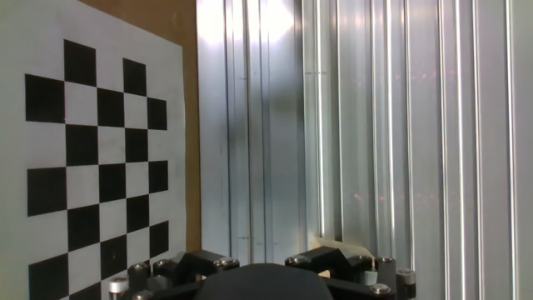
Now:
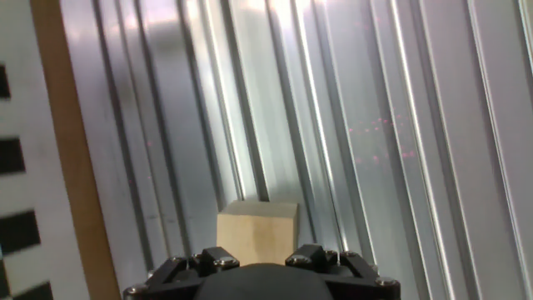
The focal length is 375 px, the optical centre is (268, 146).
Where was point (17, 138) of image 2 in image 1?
[166, 162]
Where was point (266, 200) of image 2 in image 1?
[340, 240]
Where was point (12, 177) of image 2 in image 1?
[161, 194]
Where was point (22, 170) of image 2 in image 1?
[166, 188]
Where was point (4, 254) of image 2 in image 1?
[151, 257]
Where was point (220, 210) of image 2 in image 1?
[302, 242]
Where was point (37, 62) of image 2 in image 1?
[182, 99]
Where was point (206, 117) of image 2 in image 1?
[303, 165]
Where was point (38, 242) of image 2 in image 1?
[167, 250]
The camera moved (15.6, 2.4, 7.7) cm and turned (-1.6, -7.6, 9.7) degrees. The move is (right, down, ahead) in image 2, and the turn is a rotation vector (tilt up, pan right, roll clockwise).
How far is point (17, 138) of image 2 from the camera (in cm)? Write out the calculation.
Match in image 1: (166, 162)
Lens distortion: small
With the camera's turn undone = (166, 162) rotated by (1.6, 7.6, -9.7) degrees = (221, 164)
Disparity in x = 221 − 17 = 204 px
Pixels from centre = 221 − 268 = -47 px
Depth = (focal length × move right − pixels from centre × move ahead) / disparity = (375 × 15.6 − (-47) × 7.7) / 204 = (5850 − (-361.9)) / 204 = 6211.9 / 204 = 30.5 cm
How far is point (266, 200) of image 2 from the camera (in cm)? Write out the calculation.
Match in image 1: (340, 240)
Lens distortion: small
With the camera's turn undone = (340, 240) rotated by (1.6, 7.6, -9.7) degrees = (407, 214)
Disparity in x = 407 − 266 = 141 px
Pixels from centre = 407 − 268 = 139 px
Depth = (focal length × move right − pixels from centre × move ahead) / disparity = (375 × 15.6 − 139 × 7.7) / 141 = (5850 − 1070.3) / 141 = 4779.7 / 141 = 33.9 cm
